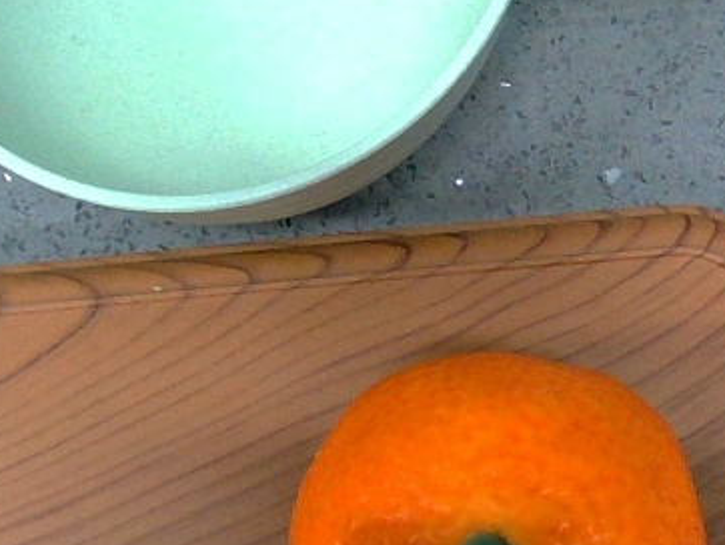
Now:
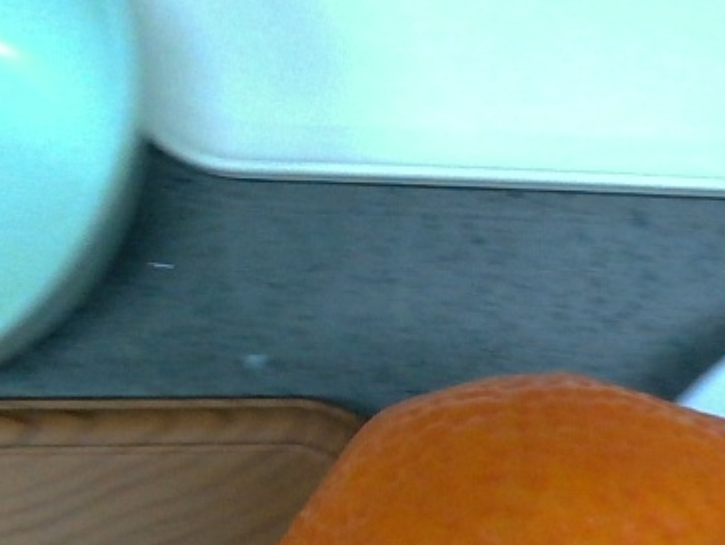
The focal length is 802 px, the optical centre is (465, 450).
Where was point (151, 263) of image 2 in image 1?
[498, 83]
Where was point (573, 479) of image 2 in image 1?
moved
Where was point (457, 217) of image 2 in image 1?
out of view
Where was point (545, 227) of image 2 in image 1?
out of view
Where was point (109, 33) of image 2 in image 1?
out of view
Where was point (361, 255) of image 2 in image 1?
[718, 50]
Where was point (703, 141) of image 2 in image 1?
out of view
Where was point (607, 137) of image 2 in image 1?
out of view
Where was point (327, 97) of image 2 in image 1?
out of view
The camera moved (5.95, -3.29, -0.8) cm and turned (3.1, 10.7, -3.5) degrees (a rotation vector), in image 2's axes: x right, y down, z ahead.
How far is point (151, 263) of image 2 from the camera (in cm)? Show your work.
Same point in image 1: (498, 83)
Lens distortion: small
Without the rotation = (498, 83) rotated by (-3.1, -10.7, 3.5) degrees = (369, 130)
Parallax in x = 369 - 151 = 218 px
Pixels from centre = 369 - 465 = -96 px
Depth = (focal length * move right - pixels from centre * move ahead) / parallax = (802 * 5.95 - (-96) * (-0.8)) / 218 = (4771.9 - 76.8) / 218 = 4695.1 / 218 = 21.5 cm
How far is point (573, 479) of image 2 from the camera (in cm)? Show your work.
Same point in image 1: it moved, so can't triangulate
Estimated depth ≈ 7.5 cm
